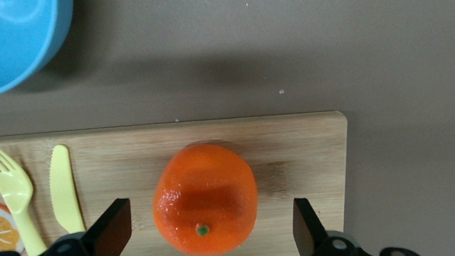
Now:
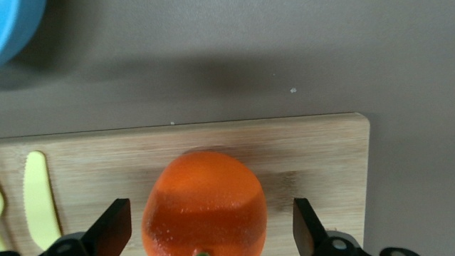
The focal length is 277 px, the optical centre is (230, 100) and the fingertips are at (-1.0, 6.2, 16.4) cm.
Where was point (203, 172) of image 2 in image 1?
[203, 161]
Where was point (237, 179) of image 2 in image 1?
[232, 166]
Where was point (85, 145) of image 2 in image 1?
[102, 139]
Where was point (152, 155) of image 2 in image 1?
[159, 148]
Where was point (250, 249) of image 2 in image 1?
[243, 224]
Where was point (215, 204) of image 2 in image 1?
[214, 186]
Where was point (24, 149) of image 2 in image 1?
[50, 143]
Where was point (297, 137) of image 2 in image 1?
[284, 132]
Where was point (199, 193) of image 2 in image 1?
[201, 178]
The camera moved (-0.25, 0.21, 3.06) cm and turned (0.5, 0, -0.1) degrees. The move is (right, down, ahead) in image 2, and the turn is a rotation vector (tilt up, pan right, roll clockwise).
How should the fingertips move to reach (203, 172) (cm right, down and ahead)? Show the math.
Same point in image 1: (203, 161)
Lens distortion: small
Corrected for the turn = (203, 161) rotated by (-0.5, 0, 0.1) degrees = (203, 163)
Shift in y = 163 - 172 = -9 px, too small to triangulate
Depth ~ 15.5 cm
Right of the camera = (x - centre x) * depth / focal length = (203 - 230) * 15.5 / 277 = -1.5 cm
Down from the camera = (y - centre y) * depth / focal length = (172 - 100) * 15.5 / 277 = 4.0 cm
From the fingertips = (right, down, depth) - fingertips = (-1.5, 4.0, 15.5) - (-1.0, 6.2, 16.4) = (-0.5, -2.2, -0.9) cm
Between the fingers? no
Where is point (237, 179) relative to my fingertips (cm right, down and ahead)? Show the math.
Same point in image 1: (232, 166)
Lens distortion: small
Corrected for the turn = (232, 166) rotated by (-0.5, 0, 0.1) degrees = (232, 169)
Shift in y = 169 - 179 = -10 px
Pixels from centre = 169 - 100 = 69 px
Depth = (focal length * move down - pixels from centre * move ahead) / shift = (277 * 0.21 - 69 * 3.06) / (-10) = (58.17 - 211.14) / (-10) = -152.97 / (-10) = 15.3 cm
Right of the camera = (x - centre x) * depth / focal length = (237 - 230) * 15.3 / 277 = 0.4 cm
Down from the camera = (y - centre y) * depth / focal length = (179 - 100) * 15.3 / 277 = 4.4 cm
From the fingertips = (right, down, depth) - fingertips = (0.4, 4.4, 15.3) - (-1.0, 6.2, 16.4) = (1.4, -1.8, -1.1) cm
Between the fingers? no
